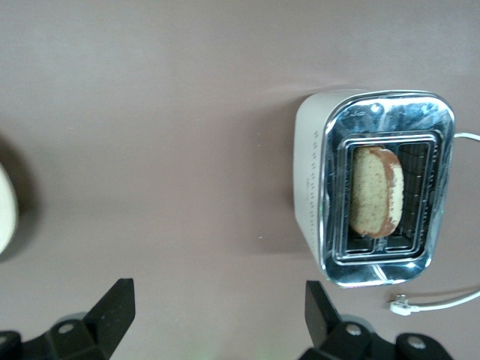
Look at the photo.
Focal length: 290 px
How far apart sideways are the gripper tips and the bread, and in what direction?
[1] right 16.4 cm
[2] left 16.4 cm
1
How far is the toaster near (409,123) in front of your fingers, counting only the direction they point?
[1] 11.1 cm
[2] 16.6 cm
2
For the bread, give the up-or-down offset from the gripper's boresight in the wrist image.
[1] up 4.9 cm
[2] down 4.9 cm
1
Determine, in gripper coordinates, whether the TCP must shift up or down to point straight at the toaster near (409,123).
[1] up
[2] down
1
